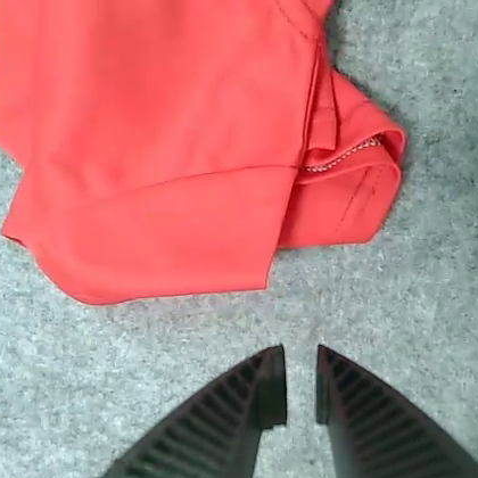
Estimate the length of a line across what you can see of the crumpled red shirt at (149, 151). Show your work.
True size ~ 19.6 cm
Edge pixels: (6, 151), (403, 151)
Apparent size = 403 - 6 = 397 px
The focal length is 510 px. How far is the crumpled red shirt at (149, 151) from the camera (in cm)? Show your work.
Distance from the camera = focal length * true size / apparent size = 510 * 19.6 / 397 = 25.2 cm
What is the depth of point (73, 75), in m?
0.21
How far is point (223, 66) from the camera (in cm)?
21.9
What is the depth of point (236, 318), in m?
0.25
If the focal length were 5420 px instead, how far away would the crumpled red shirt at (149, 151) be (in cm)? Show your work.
Distance from the camera = focal length * true size / apparent size = 5420 * 19.6 / 397 = 267.6 cm
